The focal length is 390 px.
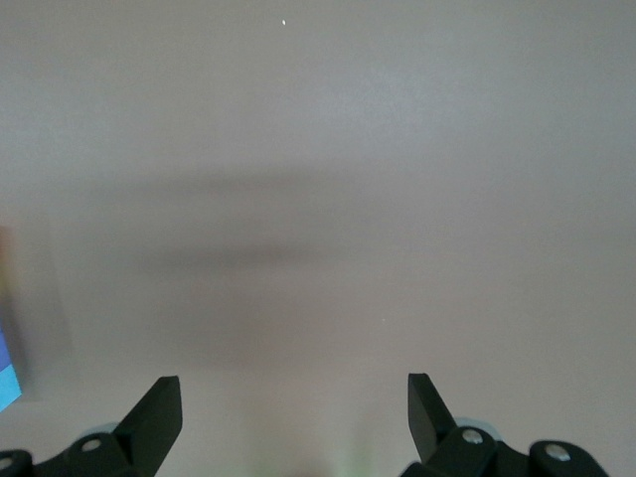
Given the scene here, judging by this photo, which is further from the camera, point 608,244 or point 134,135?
point 608,244

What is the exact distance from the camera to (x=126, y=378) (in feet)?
2.121

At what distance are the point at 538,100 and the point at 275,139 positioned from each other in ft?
1.215

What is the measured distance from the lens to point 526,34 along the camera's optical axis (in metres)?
0.510

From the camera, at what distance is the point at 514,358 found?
63.2 cm

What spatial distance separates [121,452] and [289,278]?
498mm

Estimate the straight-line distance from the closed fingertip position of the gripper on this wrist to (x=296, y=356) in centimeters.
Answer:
48.9

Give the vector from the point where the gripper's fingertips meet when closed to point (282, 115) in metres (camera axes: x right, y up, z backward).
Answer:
(-0.042, 0.234, -0.375)

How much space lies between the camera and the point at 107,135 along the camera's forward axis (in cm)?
54.5

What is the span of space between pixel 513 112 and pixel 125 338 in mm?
687

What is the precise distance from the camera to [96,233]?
581 mm

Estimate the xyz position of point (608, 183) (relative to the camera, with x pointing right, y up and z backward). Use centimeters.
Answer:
(42.2, 8.4, -55.8)

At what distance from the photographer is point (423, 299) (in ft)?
1.991

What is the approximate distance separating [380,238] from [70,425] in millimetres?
634

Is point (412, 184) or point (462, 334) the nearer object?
point (412, 184)

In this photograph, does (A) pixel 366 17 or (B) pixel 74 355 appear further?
(B) pixel 74 355

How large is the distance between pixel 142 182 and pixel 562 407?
78.0 cm

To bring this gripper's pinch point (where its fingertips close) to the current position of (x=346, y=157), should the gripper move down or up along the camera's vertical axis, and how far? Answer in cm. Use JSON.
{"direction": "up", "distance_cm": 17.9}

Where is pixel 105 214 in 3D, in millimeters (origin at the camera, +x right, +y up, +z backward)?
(-322, 39, -574)

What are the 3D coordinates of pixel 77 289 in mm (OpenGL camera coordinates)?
(-386, -78, -605)

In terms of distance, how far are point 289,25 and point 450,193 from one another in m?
0.323

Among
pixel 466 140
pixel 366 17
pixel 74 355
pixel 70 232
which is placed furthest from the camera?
pixel 74 355

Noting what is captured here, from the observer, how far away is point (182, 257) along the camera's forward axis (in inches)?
23.28

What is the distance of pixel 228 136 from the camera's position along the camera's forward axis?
0.546 m

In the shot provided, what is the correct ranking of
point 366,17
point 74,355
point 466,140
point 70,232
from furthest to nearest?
point 74,355 > point 70,232 > point 466,140 > point 366,17

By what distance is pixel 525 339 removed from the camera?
0.623 m

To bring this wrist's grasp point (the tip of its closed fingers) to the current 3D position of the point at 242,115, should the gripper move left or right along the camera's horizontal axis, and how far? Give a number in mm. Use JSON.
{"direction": "left", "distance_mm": 98}
